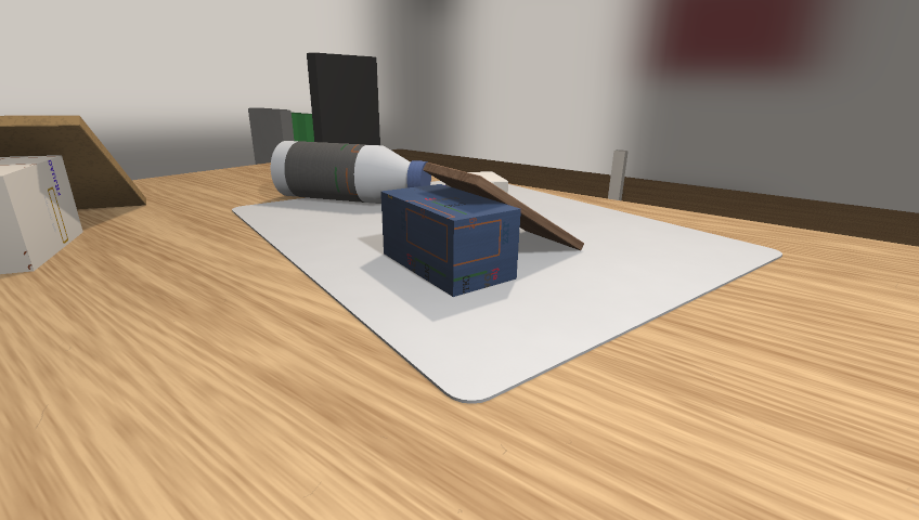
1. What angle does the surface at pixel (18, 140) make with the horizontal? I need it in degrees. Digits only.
36
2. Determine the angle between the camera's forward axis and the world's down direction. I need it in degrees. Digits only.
69
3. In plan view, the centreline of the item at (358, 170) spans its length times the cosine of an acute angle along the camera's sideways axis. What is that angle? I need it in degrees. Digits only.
16
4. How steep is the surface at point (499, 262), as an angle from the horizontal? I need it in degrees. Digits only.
90
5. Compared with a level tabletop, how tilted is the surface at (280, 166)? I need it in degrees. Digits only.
75
